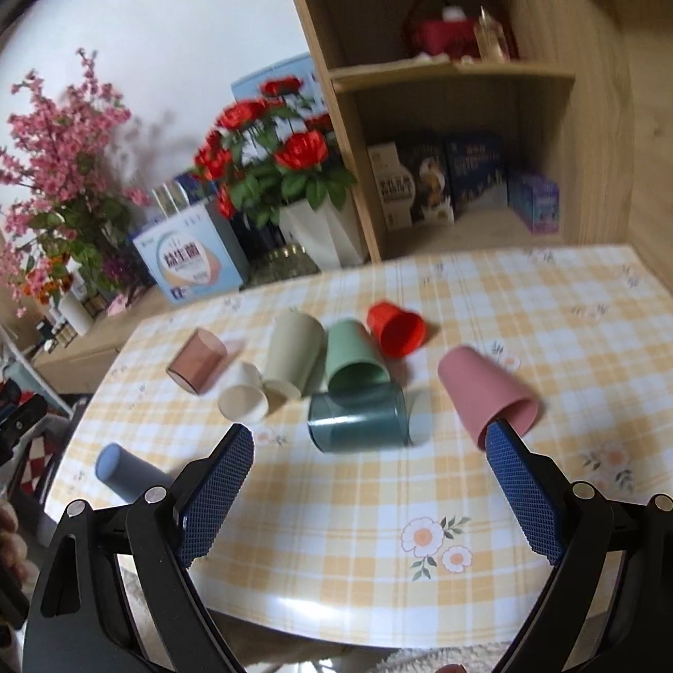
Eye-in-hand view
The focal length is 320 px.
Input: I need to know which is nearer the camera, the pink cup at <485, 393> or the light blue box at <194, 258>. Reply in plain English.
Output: For the pink cup at <485, 393> versus the light blue box at <194, 258>, closer to the camera is the pink cup.
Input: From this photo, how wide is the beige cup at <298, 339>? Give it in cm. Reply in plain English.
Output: To fit around the beige cup at <298, 339>, the fingers should spread 6.6 cm.
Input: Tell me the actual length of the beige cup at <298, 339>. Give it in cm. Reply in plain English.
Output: In the real world, the longest dimension of the beige cup at <298, 339> is about 11.4 cm.
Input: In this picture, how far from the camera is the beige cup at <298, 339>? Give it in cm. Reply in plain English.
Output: The distance from the camera to the beige cup at <298, 339> is 41.5 cm.
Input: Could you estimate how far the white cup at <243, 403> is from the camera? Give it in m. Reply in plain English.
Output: From the viewpoint of this photo, the white cup at <243, 403> is 0.396 m away.
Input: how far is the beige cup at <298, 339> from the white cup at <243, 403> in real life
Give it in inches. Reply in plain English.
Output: A straight line from the white cup at <243, 403> to the beige cup at <298, 339> would be 4.4 in long.
